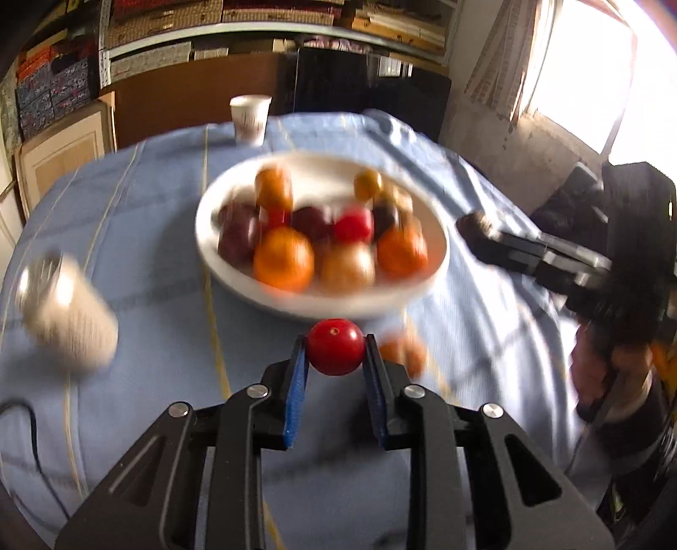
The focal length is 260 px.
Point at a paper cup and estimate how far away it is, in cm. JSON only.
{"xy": [248, 111], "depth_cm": 35.1}
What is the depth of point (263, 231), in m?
0.203
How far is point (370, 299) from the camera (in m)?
0.198
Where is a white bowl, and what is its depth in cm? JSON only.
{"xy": [320, 178], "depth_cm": 32.8}
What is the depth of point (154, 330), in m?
0.172
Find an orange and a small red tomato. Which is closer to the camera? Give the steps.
Orange: at (283, 260), depth ≈ 18.1 cm
Small red tomato: at (334, 348), depth ≈ 11.1 cm
Comparison: 11.1 < 18.1
Closer: small red tomato
